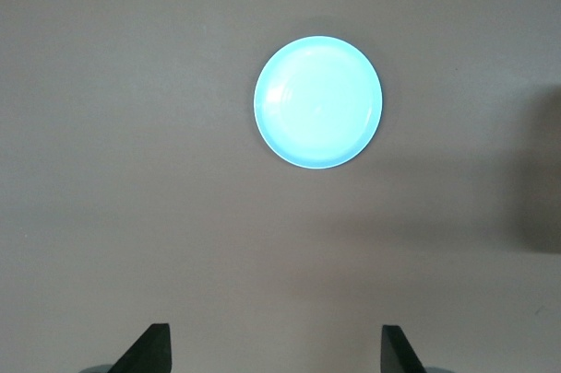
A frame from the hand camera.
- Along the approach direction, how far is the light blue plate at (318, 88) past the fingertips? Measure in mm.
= 380
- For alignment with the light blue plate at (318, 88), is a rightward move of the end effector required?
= yes
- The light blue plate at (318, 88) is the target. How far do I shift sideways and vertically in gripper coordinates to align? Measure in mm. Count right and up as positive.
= (40, 208)
